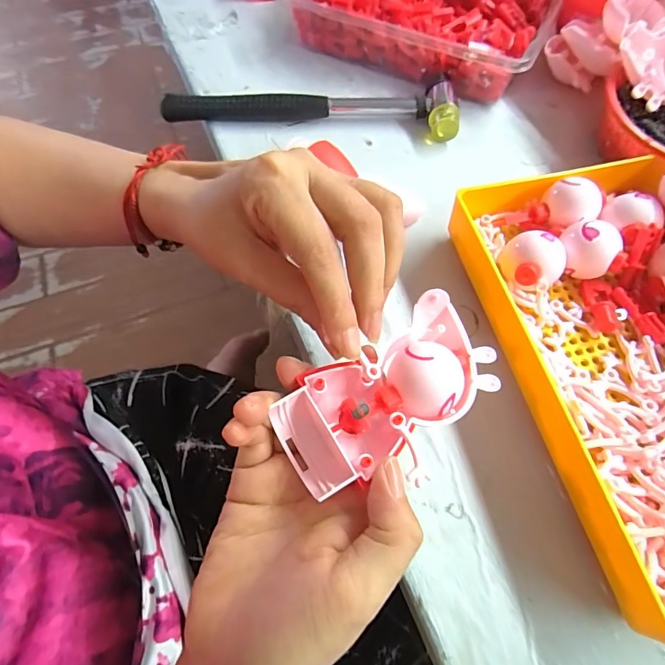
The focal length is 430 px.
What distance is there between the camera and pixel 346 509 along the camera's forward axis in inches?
7.08

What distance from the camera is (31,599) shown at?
0.644 ft

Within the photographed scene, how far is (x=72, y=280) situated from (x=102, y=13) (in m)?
1.42

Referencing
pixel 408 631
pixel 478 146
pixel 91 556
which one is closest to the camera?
pixel 91 556

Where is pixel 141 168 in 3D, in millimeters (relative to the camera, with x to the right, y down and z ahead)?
(-107, -92, 241)

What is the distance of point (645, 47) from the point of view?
305 mm

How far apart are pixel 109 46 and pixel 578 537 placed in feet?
7.10

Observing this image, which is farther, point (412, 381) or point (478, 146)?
point (478, 146)

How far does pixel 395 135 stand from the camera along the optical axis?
0.35 metres

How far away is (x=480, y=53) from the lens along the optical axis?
33.4cm

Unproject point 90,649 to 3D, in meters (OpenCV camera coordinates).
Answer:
(-0.123, 0.161, 0.219)

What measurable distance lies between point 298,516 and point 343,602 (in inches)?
1.89

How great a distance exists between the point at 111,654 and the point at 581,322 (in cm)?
31.8

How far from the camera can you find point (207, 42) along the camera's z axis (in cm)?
41.5

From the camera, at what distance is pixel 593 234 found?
0.802 ft

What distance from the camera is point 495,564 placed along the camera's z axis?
0.691 ft

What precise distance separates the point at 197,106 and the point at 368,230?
26.0 cm

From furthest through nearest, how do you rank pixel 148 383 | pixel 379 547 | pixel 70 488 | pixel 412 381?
pixel 148 383 > pixel 70 488 > pixel 412 381 > pixel 379 547

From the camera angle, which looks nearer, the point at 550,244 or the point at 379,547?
the point at 379,547

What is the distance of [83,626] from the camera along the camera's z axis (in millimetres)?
220

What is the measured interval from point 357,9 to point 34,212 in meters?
0.30

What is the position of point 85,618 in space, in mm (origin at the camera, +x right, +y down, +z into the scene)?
(-128, 148, 223)

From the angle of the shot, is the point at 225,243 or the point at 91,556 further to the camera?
the point at 91,556
